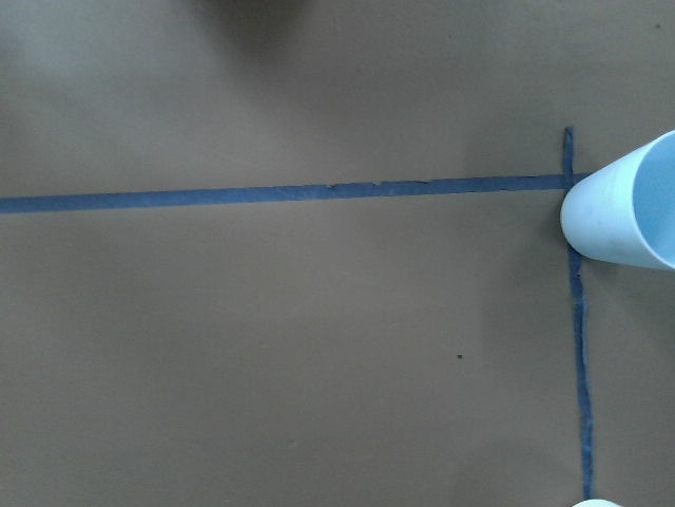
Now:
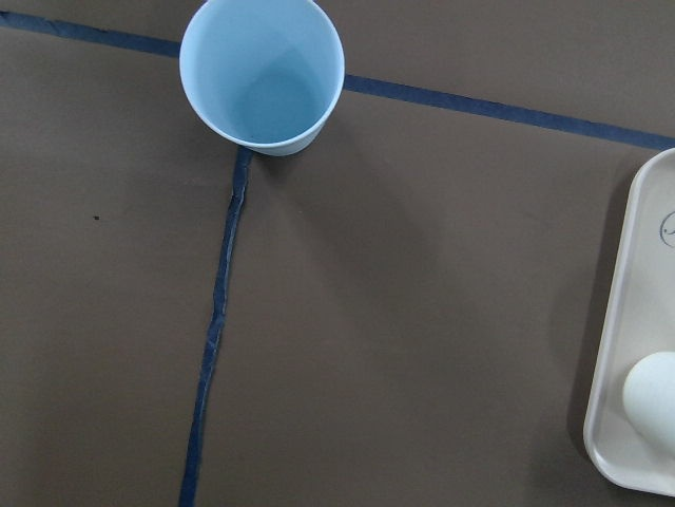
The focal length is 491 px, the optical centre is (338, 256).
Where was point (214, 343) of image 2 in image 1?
[589, 446]
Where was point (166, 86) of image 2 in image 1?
[493, 219]
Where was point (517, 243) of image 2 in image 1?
out of view
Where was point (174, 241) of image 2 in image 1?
[534, 359]
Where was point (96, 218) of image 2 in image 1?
[460, 356]
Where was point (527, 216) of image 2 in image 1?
out of view
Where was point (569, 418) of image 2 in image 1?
out of view
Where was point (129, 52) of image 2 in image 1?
[453, 196]
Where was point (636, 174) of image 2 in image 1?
out of view
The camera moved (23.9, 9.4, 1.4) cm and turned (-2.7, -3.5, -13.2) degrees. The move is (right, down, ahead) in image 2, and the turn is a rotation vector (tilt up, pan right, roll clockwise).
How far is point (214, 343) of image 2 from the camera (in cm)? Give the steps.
In image 1: (589, 446)
Lens distortion: small
With the camera's turn undone = (589, 446) rotated by (2.7, 3.5, 13.2) degrees = (574, 481)
Shift in x = 574 - 214 = 360 px
Pixels from centre = 574 - 338 = 236 px
Depth = (focal length * move right - pixels from centre * move ahead) / shift = (491 * 23.9 - 236 * 1.4) / 360 = (11734.9 - 330.4) / 360 = 11404.5 / 360 = 31.7 cm
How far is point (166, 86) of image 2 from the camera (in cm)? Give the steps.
In image 1: (493, 219)
Lens distortion: small
With the camera's turn undone = (493, 219) rotated by (2.7, 3.5, 13.2) degrees = (534, 236)
Shift in x = 534 - 166 = 368 px
Pixels from centre = 534 - 338 = 196 px
Depth = (focal length * move right - pixels from centre * move ahead) / shift = (491 * 23.9 - 196 * 1.4) / 368 = (11734.9 - 274.4) / 368 = 11460.5 / 368 = 31.1 cm
